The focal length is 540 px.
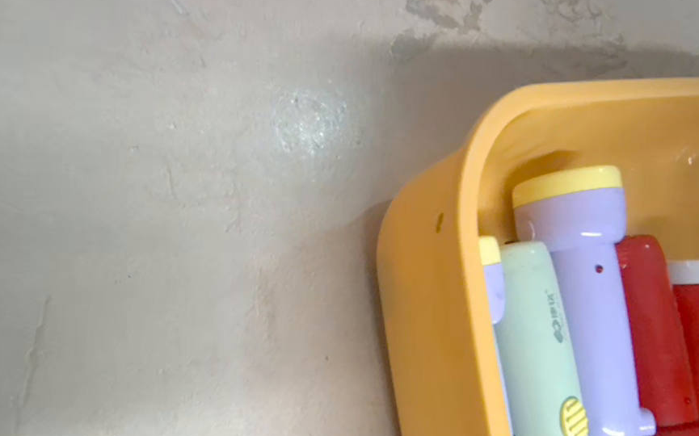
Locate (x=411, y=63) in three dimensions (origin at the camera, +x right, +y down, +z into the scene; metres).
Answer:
(0.027, -0.067, 0.285)

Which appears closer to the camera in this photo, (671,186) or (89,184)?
(89,184)

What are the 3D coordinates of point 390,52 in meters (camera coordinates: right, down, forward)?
(0.016, -0.071, 0.279)

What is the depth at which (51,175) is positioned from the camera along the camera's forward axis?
0.182 metres

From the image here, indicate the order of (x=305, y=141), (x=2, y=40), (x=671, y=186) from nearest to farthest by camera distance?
(x=2, y=40) < (x=305, y=141) < (x=671, y=186)

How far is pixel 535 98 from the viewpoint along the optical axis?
20.7cm

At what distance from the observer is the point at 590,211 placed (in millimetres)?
263

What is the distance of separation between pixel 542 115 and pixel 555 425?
0.116 meters

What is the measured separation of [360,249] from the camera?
24.6 cm

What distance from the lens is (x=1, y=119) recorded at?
0.583ft

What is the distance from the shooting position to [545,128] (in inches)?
9.37

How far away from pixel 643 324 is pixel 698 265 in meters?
0.044

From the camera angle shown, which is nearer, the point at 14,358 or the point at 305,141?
the point at 14,358

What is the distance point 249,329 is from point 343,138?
93mm

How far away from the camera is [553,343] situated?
23.9 centimetres

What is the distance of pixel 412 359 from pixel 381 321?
3.2cm

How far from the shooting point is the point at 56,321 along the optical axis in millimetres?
171

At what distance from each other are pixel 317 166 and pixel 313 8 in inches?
2.69

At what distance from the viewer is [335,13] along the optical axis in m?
0.266

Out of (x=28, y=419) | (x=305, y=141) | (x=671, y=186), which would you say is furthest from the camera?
(x=671, y=186)

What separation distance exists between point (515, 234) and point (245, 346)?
0.156 m

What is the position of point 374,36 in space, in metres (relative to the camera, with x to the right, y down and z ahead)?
(0.009, -0.077, 0.276)

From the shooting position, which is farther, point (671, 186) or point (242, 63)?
point (671, 186)
